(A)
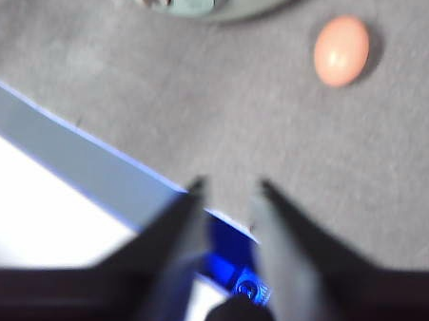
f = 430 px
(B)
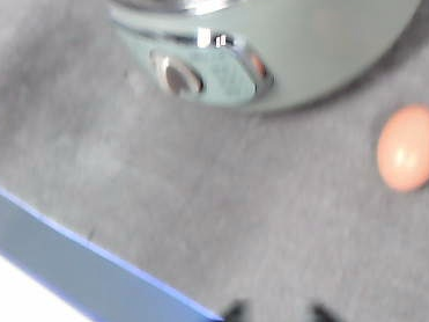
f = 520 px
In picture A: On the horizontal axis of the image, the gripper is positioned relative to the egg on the left.
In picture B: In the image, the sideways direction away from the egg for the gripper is left.
